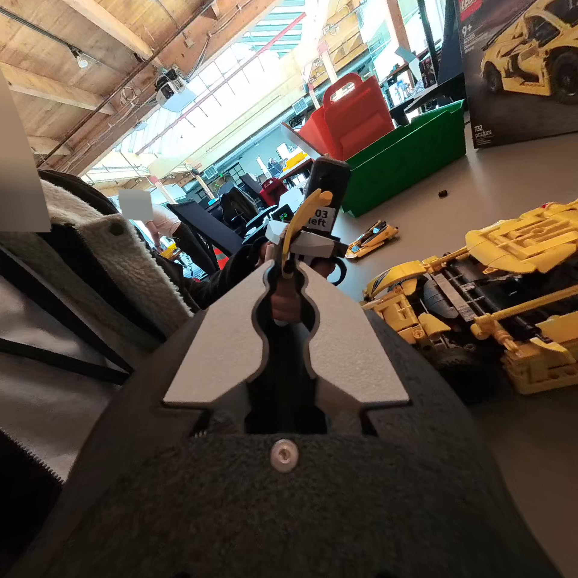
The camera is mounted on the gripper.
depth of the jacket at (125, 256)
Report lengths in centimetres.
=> 28.0
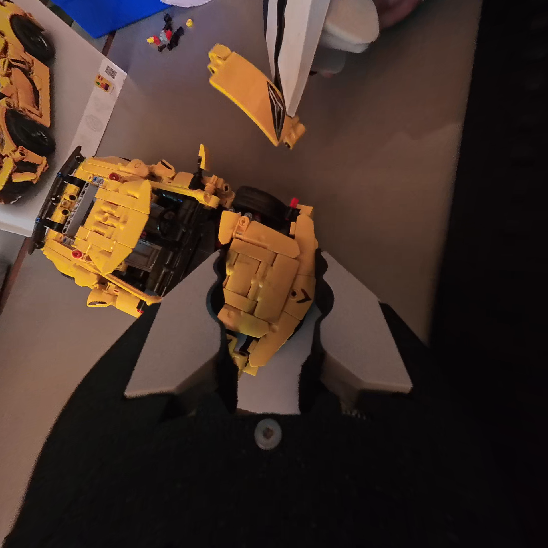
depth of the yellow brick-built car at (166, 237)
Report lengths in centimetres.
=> 16.8
